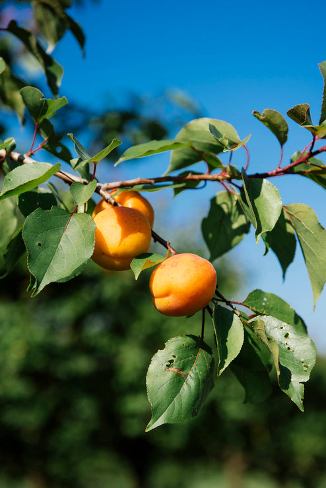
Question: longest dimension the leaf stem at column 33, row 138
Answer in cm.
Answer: 2.9 centimeters

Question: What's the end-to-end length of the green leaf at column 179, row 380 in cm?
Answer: 6.7 centimeters

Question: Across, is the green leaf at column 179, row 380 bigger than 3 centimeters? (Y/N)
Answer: Y

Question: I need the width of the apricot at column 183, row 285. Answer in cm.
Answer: 4.6 centimeters

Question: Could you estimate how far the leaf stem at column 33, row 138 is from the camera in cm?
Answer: 47.6 centimeters

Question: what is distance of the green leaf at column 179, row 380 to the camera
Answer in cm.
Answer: 37.2 centimeters

